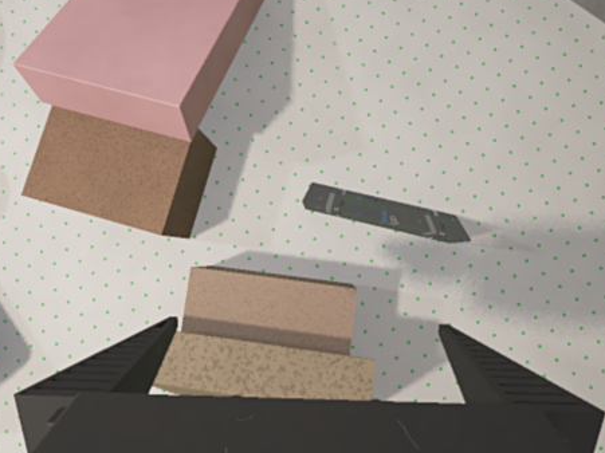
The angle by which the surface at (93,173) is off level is 0 degrees.
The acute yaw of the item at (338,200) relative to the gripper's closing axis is 12 degrees.
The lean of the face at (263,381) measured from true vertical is 66 degrees.
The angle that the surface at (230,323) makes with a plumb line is 90 degrees.
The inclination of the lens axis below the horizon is 85 degrees.
